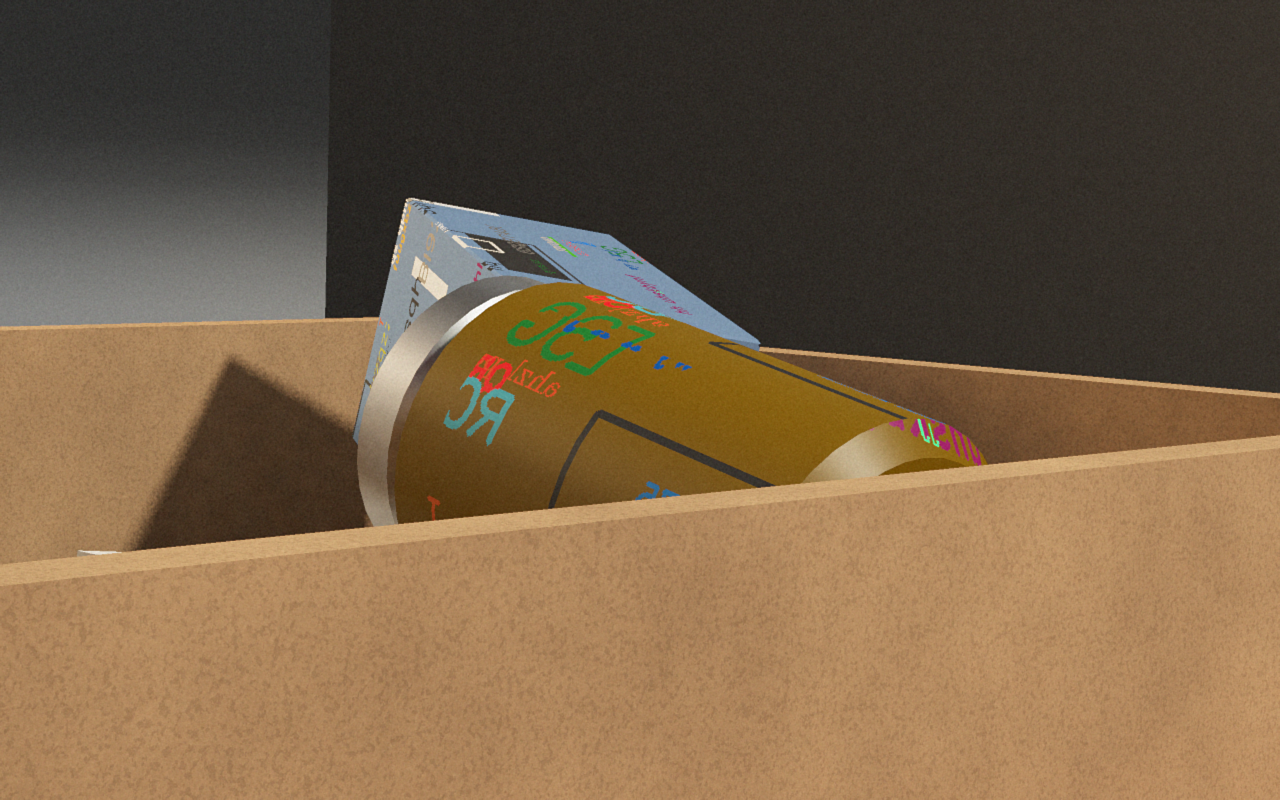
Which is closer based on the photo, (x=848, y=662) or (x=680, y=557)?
(x=680, y=557)

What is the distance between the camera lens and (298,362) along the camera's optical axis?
828 millimetres

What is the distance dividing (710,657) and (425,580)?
0.06 m

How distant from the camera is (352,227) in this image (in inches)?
236.54

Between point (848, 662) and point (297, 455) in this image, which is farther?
point (297, 455)

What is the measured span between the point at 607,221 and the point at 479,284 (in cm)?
482.0

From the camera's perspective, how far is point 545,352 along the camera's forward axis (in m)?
0.54

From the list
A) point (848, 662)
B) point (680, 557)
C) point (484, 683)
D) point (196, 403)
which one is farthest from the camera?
point (196, 403)

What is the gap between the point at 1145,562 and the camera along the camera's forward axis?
1.588 feet

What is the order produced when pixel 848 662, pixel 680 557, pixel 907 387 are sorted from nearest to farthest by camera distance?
pixel 680 557 → pixel 848 662 → pixel 907 387

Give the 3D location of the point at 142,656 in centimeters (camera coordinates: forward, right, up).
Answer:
(32.0, -6.1, -3.2)

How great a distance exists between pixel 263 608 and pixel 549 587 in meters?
0.05

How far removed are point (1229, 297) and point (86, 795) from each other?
4128 mm

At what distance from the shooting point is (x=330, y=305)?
6080 mm

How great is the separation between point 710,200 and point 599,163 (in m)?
0.33

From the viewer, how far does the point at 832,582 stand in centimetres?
41.7

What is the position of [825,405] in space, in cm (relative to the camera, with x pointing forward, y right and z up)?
(50.2, 3.6, -0.1)

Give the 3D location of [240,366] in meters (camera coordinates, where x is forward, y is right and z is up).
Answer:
(0.811, -0.125, 0.010)

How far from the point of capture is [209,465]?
0.81 m

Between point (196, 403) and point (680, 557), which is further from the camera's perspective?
point (196, 403)

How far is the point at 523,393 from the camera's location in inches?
21.03

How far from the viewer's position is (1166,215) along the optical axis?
4388 millimetres

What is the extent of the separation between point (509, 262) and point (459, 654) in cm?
34.0
